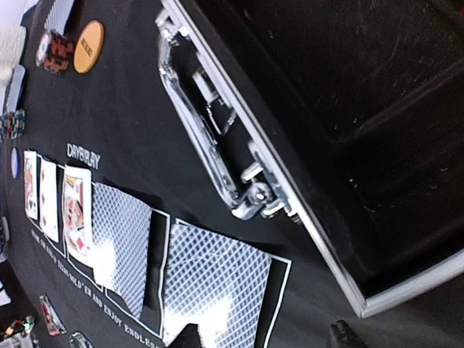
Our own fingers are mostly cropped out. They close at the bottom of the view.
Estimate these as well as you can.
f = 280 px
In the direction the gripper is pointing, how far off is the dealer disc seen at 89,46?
Estimated 162 mm.
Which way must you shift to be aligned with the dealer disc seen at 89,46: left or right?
left
